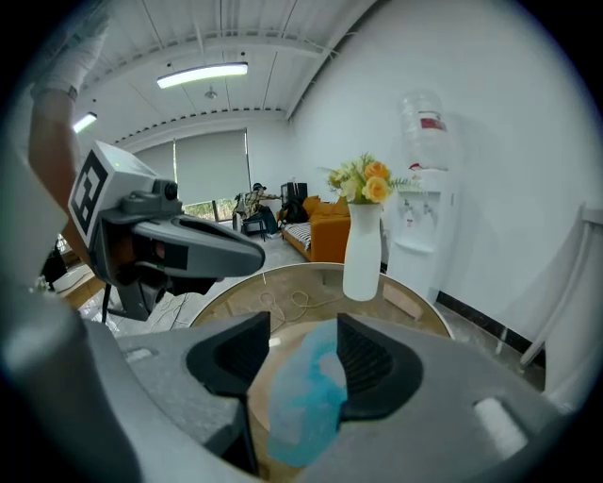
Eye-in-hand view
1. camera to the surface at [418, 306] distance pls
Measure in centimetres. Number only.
28.9
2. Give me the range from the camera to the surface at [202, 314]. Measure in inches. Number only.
12.5
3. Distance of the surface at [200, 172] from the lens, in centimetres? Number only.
269.5
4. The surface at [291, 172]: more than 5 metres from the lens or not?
nope
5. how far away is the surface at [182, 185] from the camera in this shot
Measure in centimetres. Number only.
262.3
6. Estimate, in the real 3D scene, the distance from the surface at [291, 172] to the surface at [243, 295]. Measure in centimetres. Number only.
339.1
